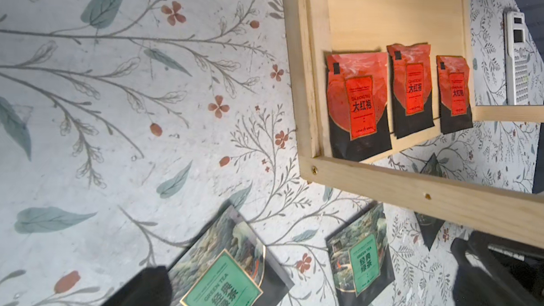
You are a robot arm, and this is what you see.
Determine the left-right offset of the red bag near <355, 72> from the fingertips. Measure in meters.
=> Probably 0.041 m right.
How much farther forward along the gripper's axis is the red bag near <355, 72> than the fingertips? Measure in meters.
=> About 0.187 m, forward only.
